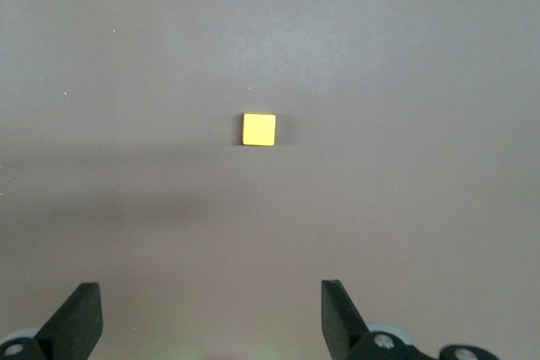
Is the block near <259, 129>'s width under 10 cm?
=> yes
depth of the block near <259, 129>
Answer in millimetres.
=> 617 mm
